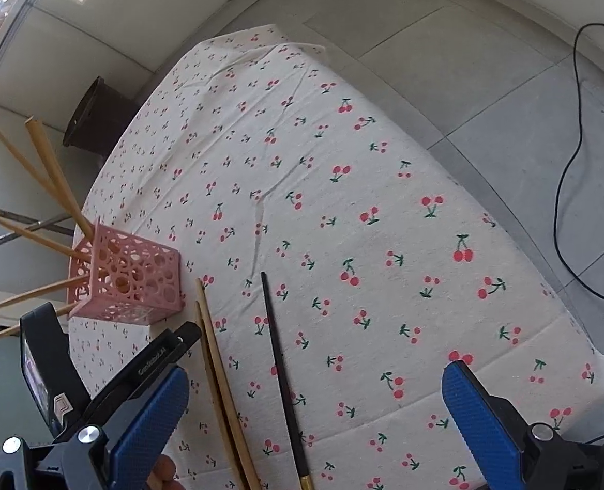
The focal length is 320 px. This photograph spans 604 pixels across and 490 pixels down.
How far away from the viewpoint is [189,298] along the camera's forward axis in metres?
0.296

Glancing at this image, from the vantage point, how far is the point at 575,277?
12.33 inches

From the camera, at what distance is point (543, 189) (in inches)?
14.40

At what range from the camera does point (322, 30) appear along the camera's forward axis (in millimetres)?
709

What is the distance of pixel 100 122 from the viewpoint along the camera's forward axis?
82.0 centimetres

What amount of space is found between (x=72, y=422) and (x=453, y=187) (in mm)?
277

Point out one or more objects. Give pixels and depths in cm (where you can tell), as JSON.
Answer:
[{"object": "lone black chopstick", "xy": [288, 402], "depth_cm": 20.9}, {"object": "dark bin", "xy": [99, 113], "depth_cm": 79.9}, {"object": "cable", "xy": [580, 122]}]

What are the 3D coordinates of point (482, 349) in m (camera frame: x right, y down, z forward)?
(0.103, 0.058, 0.154)

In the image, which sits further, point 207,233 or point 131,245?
point 207,233

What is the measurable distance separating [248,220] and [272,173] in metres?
0.046

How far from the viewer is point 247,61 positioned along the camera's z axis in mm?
359

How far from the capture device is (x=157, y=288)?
0.280 metres

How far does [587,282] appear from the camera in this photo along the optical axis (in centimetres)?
30.3

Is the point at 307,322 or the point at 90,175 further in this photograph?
the point at 90,175

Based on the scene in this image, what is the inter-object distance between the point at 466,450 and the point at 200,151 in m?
0.374

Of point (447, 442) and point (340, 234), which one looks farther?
point (340, 234)

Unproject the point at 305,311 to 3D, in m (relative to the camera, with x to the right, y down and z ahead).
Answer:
(0.002, 0.047, 0.224)

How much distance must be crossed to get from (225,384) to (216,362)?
0.070ft
